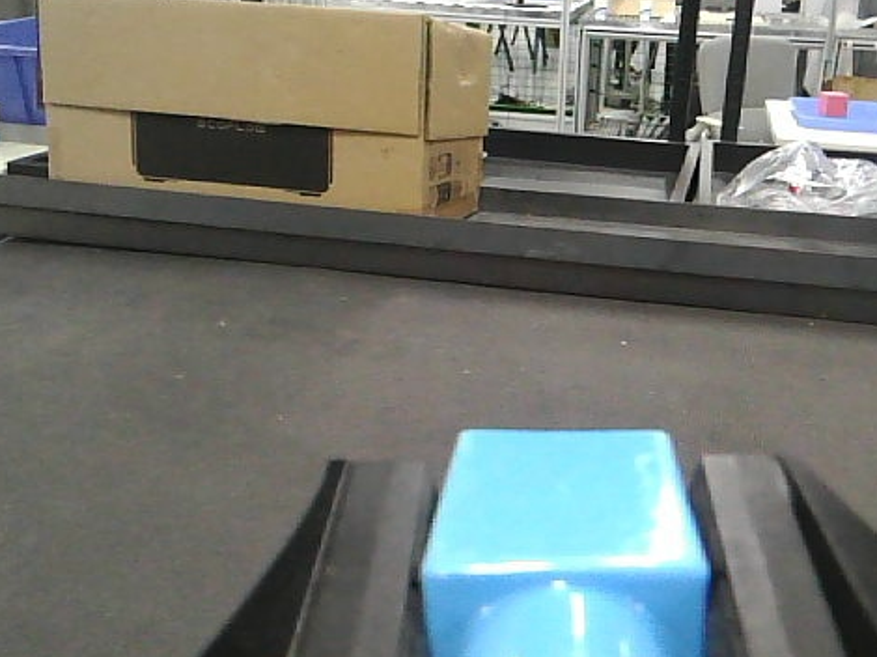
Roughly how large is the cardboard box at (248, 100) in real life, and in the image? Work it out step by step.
Actual span ≈ 50.8 cm
Edges: (43, 84), (487, 119)
Span in pixels = sqrt((487 - 43)^2 + (119 - 84)^2) = 445 px
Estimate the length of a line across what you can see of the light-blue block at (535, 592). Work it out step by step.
Actual span ≈ 2.7 cm
Edges: (424, 592), (706, 592)
Span in pixels = 706 - 424 = 282 px
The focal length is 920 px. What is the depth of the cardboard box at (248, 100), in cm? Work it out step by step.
Distance = focal length * actual span / span in pixels = 920 * 50.8 / 445 = 105.0 cm
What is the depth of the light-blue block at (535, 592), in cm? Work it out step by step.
Distance = focal length * actual span / span in pixels = 920 * 2.7 / 282 = 8.8 cm
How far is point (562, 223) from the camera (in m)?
1.24
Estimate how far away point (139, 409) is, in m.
0.76
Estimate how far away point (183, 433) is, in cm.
72.6
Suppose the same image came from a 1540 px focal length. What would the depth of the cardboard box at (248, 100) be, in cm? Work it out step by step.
Distance = focal length * actual span / span in pixels = 1540 * 50.8 / 445 = 175.8 cm
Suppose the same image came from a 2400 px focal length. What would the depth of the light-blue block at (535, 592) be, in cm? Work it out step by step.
Distance = focal length * actual span / span in pixels = 2400 * 2.7 / 282 = 23.0 cm
